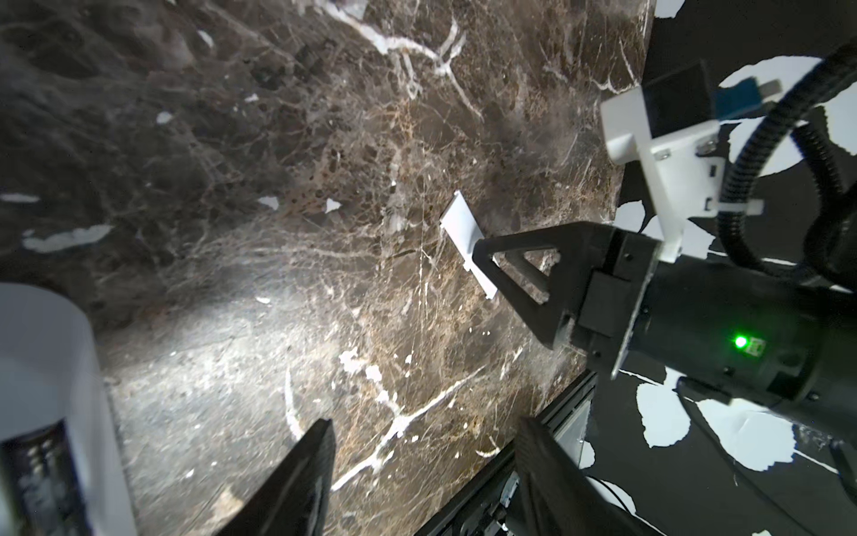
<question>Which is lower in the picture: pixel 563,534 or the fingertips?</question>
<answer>pixel 563,534</answer>
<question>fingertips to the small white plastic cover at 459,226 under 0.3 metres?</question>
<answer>yep</answer>
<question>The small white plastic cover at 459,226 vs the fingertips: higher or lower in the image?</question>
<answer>higher</answer>
